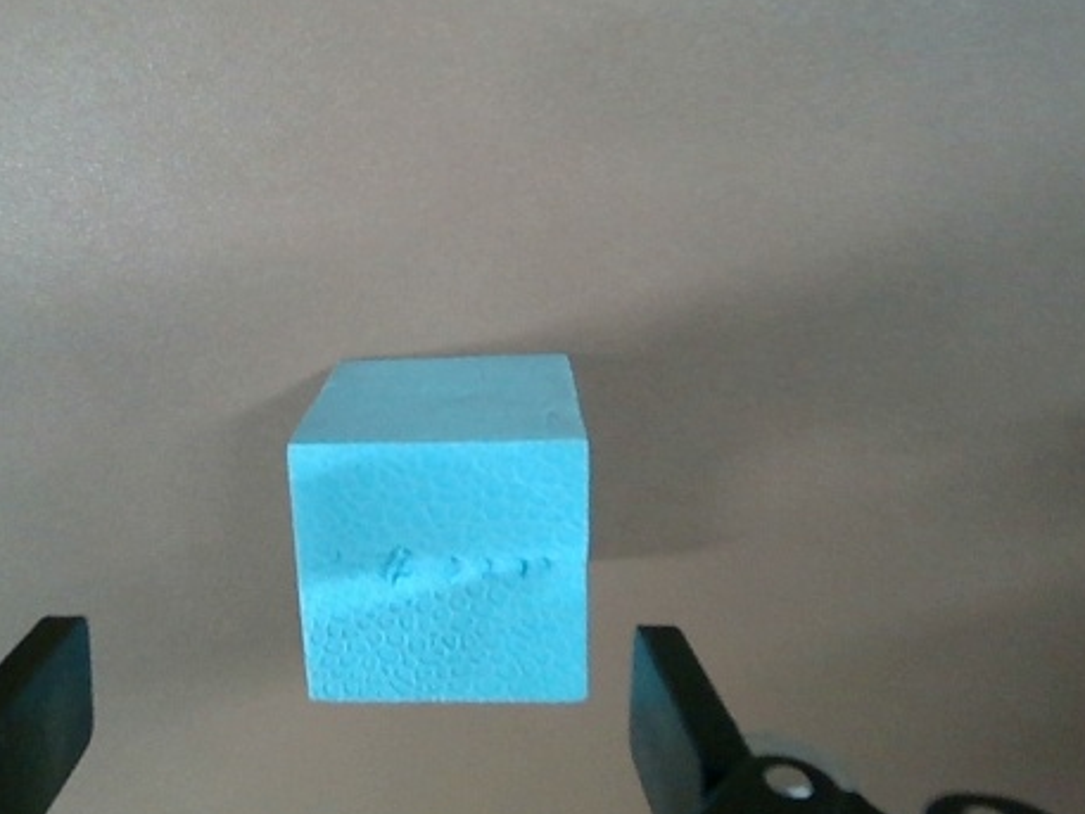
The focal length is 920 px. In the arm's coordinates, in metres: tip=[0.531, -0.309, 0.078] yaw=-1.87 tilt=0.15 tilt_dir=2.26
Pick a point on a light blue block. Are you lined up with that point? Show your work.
Light blue block: pixel (440, 525)
Spot straight below the gripper: (380, 599)
Error right in the image ~ 0.013 m
Error up in the image ~ 0.016 m
Image right, in the arm's axes = (cos(yaw), sin(yaw)) = (cos(-1.87), sin(-1.87)) = (-0.295, -0.956)
Image up, in the arm's axes = (-sin(yaw), cos(yaw)) = (0.956, -0.295)
Move = error right * image right + error up * image up = 0.013 * (-0.295, -0.956) + 0.016 * (0.956, -0.295) = (0.011, -0.017) m
Goal = tip + move = (0.531, -0.309) + (0.011, -0.017) = (0.542, -0.326) m
Length of the move = sqrt(0.011**2 + (-0.017)**2) = 0.02025 m
Lined up (within 0.02 m)? 0.02025 >= 0.02, so no
